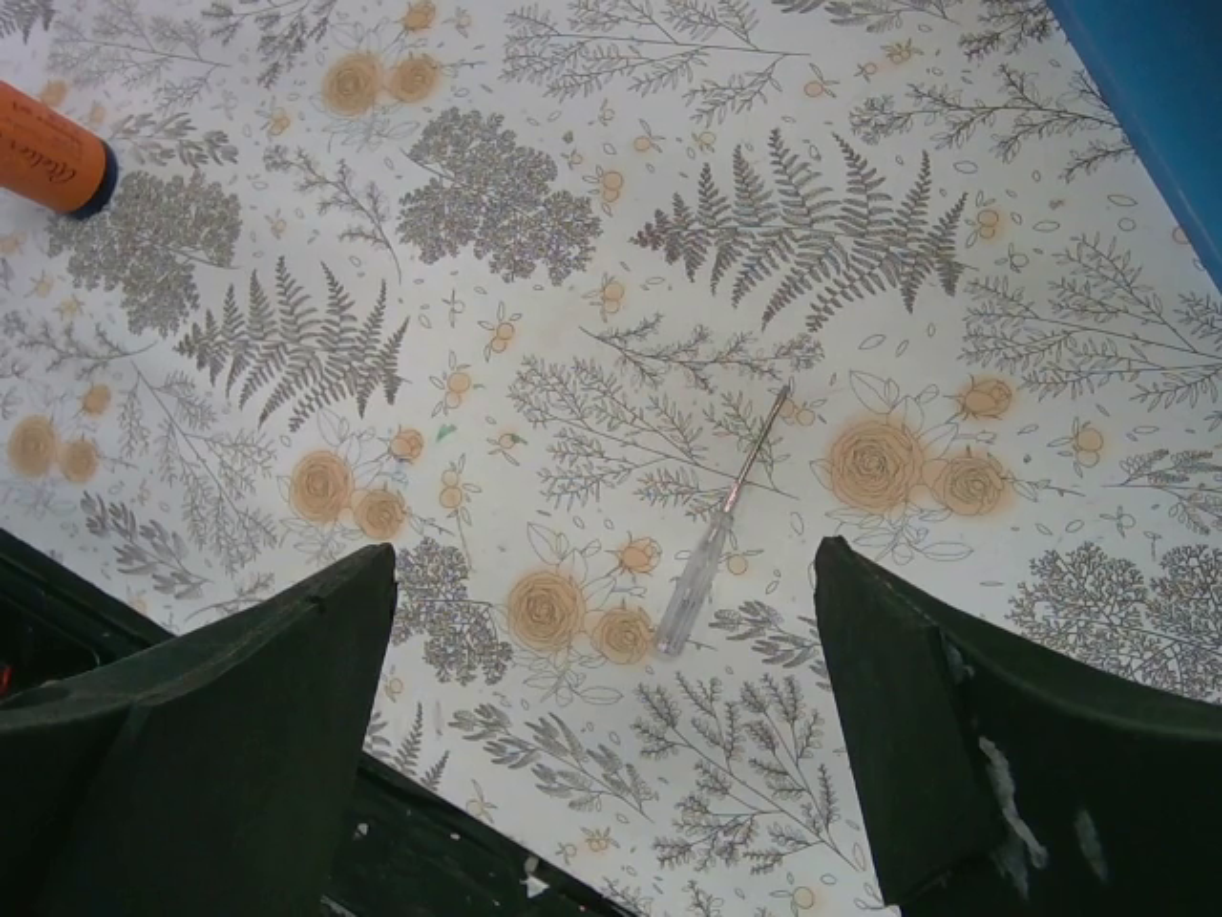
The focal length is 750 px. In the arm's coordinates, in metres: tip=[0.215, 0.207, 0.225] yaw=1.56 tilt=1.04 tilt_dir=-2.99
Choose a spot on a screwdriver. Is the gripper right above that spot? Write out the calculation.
Screwdriver: pixel (694, 587)
Going straight down, the gripper lands at: (731, 570)
Error right in the picture ≈ -0.017 m
Error up in the picture ≈ -0.008 m
Picture right, in the arm's axes = (cos(yaw), sin(yaw)) = (cos(1.56), sin(1.56)) = (0.011, 1.000)
Picture up, in the arm's axes = (-sin(yaw), cos(yaw)) = (-1.000, 0.011)
Move = error right × picture right + error up × picture up = -0.017 × (0.011, 1.000) + (-0.008) × (-1.000, 0.011) = (0.008, -0.017) m
Target = tip + move = (0.215, 0.207) + (0.008, -0.017) = (0.223, 0.190) m
Distance to move = √(0.008² + (-0.017)²) = 0.019 m
Lined up (within 0.02 m)? 0.019 < 0.02, so yes
